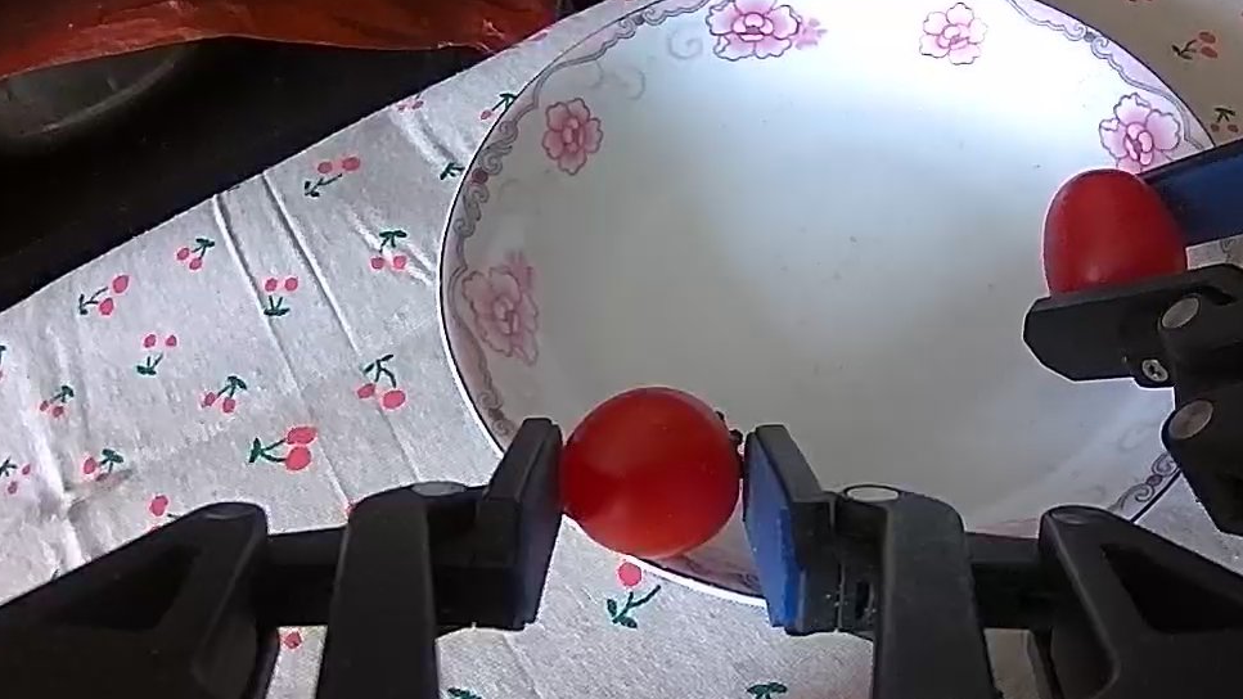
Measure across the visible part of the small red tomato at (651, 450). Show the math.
Physical size ~ 2.6 cm
Opposite edges: (646, 559), (655, 387)
Size in pixels = sqrt((655 - 646)**2 + (559 - 387)**2) = 172 px
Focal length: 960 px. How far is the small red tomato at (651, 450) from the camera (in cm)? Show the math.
Depth = focal length * physical size / size in pixels = 960 * 2.6 / 172 = 14.5 cm
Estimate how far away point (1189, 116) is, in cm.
20.4
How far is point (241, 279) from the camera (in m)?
0.247
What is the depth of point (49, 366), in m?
0.235
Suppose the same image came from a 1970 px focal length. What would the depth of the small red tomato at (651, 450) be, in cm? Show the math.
Depth = focal length * physical size / size in pixels = 1970 * 2.6 / 172 = 29.8 cm
